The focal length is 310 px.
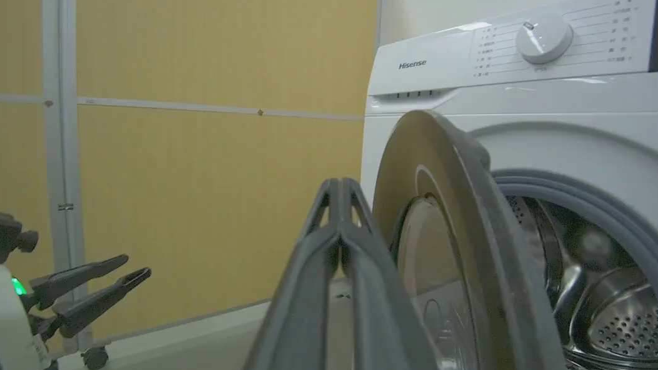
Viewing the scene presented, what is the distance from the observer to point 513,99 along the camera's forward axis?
14.98 inches

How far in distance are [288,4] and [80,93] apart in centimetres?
66.6

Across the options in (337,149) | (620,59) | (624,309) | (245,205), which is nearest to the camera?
(620,59)

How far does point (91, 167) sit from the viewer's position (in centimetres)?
81.0

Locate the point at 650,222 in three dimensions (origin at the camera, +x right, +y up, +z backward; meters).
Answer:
(0.321, -0.039, -0.286)

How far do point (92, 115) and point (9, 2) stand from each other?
29.6 centimetres

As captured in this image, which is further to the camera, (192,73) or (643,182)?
(192,73)

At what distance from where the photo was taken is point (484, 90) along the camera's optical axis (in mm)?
412

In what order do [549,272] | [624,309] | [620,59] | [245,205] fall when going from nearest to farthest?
[620,59]
[624,309]
[549,272]
[245,205]

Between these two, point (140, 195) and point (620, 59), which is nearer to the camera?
point (620, 59)

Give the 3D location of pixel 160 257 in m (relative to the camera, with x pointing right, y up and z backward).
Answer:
(-0.518, -0.222, -0.955)

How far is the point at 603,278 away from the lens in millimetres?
609

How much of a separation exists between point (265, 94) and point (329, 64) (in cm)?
27.5

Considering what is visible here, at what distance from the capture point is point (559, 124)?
0.34m

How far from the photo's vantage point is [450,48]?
0.46 m

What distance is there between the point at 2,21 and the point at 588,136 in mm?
1129

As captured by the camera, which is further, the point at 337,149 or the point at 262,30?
the point at 337,149

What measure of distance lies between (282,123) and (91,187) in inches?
23.05

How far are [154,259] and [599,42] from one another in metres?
1.11

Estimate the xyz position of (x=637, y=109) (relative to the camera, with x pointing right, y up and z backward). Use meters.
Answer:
(0.299, 0.073, -0.273)

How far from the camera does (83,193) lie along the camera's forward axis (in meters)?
0.81

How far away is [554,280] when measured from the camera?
2.269 feet

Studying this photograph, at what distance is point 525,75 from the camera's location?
0.37 meters
